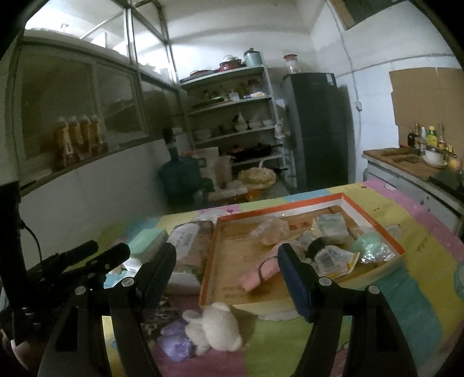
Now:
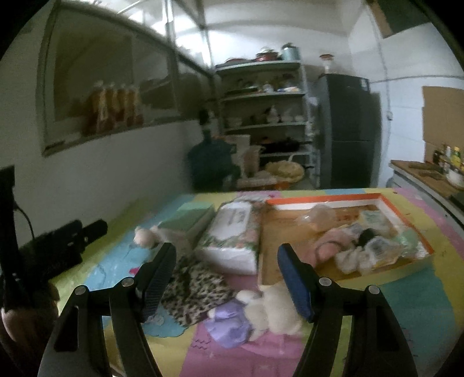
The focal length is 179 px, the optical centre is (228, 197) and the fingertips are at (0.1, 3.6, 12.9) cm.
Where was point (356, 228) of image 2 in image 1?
[305, 239]
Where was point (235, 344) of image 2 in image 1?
[181, 358]
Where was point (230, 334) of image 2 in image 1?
[176, 349]
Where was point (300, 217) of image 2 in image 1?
[251, 232]
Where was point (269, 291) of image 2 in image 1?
[207, 310]
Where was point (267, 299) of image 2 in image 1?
[205, 318]
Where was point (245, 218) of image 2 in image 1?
[190, 241]
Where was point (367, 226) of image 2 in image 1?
[319, 235]
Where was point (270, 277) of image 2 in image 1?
[218, 295]
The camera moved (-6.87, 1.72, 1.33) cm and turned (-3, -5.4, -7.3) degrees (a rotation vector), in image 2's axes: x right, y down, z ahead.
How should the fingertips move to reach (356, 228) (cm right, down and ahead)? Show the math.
Match in image 1: (305, 239)
Lens distortion: too large to triangulate
Depth by eye ≈ 22.0 cm
Right of the camera ≈ 19.6 cm
Down from the camera ≈ 4.7 cm
From the fingertips = (right, down, depth) − fingertips = (19.6, 4.7, 22.0) − (0.1, 3.6, 12.9) = (19.5, 1.1, 9.1) cm
Between the fingers? no
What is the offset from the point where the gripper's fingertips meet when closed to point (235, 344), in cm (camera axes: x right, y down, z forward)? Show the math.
Match in image 1: (181, 358)
Lens distortion: too large to triangulate
Depth by eye ≈ 14.2 cm
Right of the camera ≈ 0.7 cm
Down from the camera ≈ 15.5 cm
From the fingertips = (right, down, depth) − fingertips = (0.7, 15.5, 14.2) − (0.1, 3.6, 12.9) = (0.6, 11.9, 1.3) cm
Between the fingers? no
